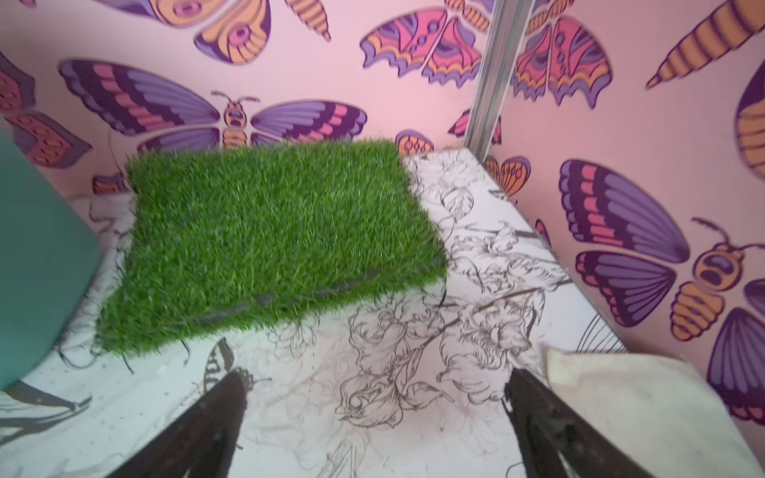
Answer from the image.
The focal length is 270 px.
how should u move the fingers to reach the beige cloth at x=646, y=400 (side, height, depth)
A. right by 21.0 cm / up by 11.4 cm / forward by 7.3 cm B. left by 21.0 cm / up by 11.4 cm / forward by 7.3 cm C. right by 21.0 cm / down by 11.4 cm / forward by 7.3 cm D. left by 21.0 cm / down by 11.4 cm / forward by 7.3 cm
C
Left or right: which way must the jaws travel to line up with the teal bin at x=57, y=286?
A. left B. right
A
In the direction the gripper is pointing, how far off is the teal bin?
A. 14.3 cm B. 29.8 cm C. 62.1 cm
A
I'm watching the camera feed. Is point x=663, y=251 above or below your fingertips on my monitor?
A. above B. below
A
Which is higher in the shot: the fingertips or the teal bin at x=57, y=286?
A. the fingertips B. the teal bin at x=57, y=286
B
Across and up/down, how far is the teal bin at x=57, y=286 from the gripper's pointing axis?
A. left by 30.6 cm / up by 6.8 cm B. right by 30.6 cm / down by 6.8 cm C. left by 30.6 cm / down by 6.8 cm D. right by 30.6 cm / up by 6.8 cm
C
